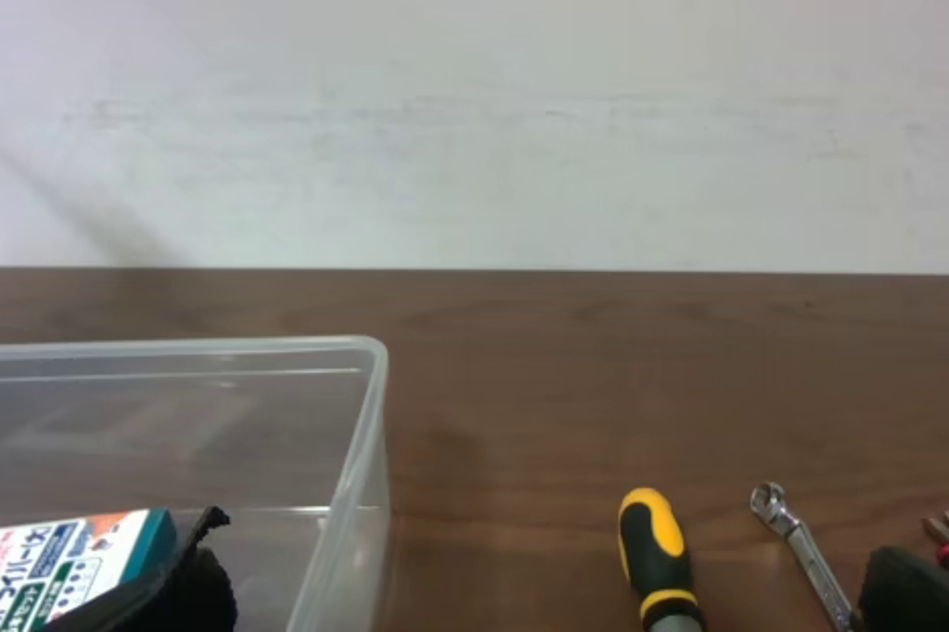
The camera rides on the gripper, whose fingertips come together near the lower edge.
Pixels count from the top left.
**Question:** Measure the gap from the fingertips to the screwdriver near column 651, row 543.
**Answer:** 0.203 m.

**Question:** Which way must you shift to be aligned with the silver wrench: left or right?
**Answer:** Right.

**Question:** Distance the end effector must still advance to draw level with the silver wrench?
**Answer:** 0.207 m.

